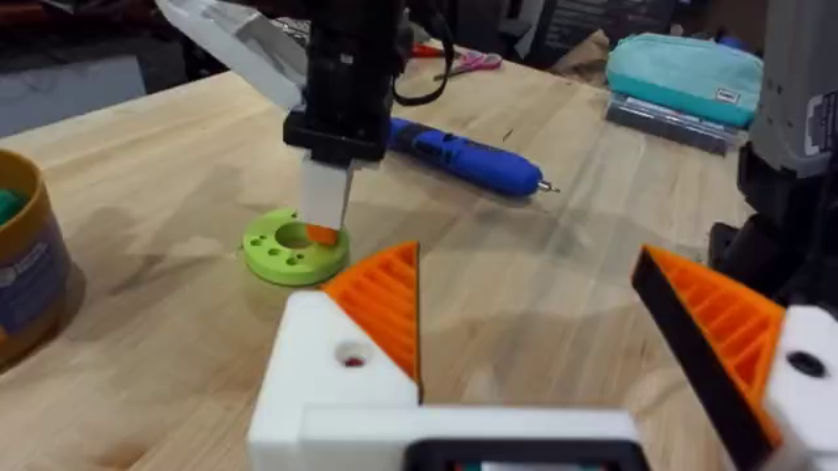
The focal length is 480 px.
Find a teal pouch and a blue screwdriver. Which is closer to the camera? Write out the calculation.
Teal pouch: at (688, 73), depth ≈ 73.7 cm
Blue screwdriver: at (495, 169), depth ≈ 52.4 cm
Compare the depths: 52.4 < 73.7
Closer: blue screwdriver
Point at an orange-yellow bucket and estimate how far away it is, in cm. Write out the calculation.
Position in the image: (33, 249)
Opposite edges: (34, 165), (34, 346)
Size in the image = 346 − 165 = 181 px
True size ≈ 11.6 cm
Depth = focal length × true size ÷ size in the image = 480 × 11.6 ÷ 181 = 30.8 cm
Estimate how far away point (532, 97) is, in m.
0.814
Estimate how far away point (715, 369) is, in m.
0.151
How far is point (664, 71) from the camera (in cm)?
74.7
